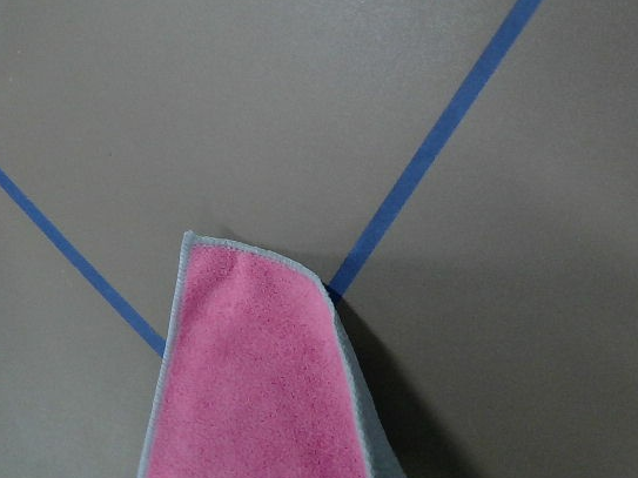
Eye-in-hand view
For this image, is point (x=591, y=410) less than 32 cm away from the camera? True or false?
True
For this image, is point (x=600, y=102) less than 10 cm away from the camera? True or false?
False
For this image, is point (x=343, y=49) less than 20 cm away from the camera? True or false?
False
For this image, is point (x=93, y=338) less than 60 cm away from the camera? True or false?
True
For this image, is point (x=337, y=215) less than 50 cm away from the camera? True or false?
True
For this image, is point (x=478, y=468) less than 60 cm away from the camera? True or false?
True
